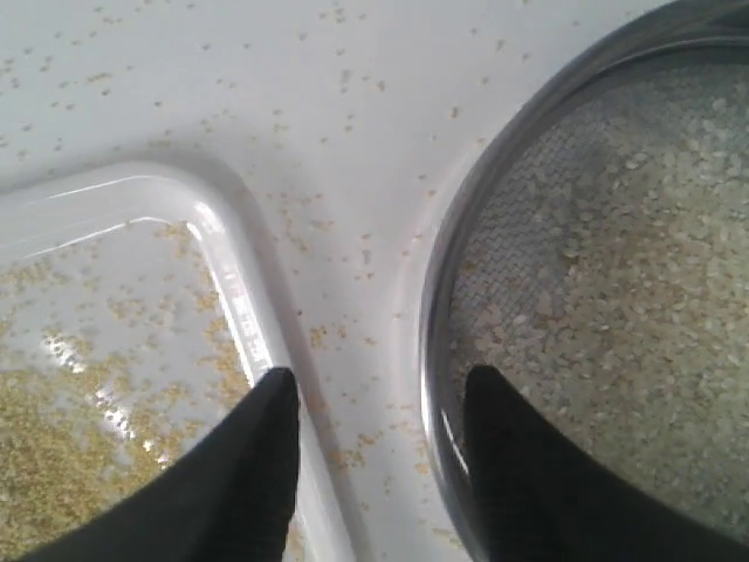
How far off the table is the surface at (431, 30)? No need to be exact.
About 0 inches
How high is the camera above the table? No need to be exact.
About 8 inches
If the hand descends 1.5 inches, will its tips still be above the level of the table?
Yes
